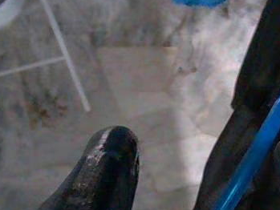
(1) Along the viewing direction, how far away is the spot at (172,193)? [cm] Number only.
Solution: 84.4
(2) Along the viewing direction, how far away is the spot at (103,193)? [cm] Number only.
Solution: 6.6
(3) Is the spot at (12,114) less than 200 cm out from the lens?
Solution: yes
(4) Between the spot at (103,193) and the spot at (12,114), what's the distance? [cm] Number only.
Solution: 117.5
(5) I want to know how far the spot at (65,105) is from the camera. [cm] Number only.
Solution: 111.9
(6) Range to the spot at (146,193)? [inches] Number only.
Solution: 34.0
